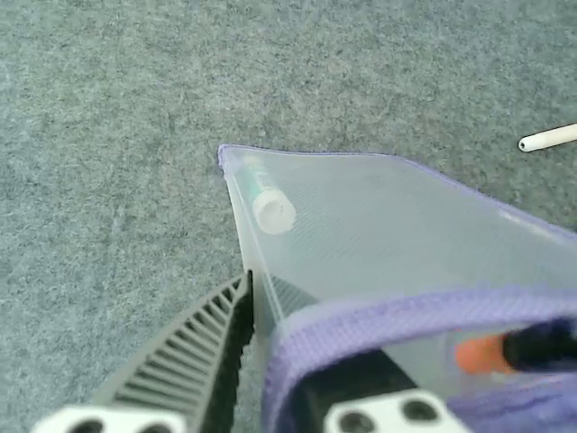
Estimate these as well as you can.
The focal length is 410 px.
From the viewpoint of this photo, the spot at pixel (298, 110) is 29 cm away.
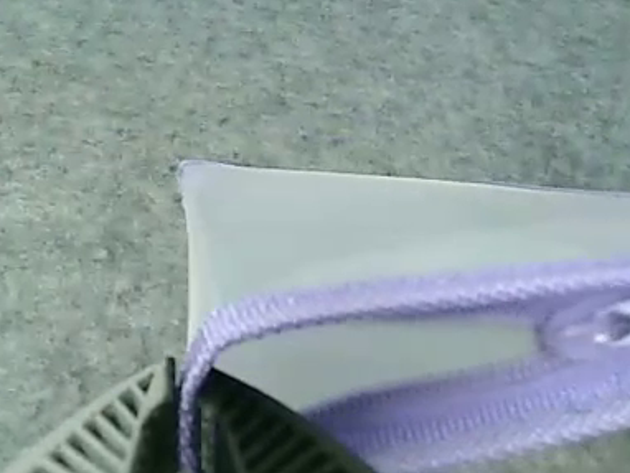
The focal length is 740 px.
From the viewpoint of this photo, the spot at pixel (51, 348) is 26 cm away.
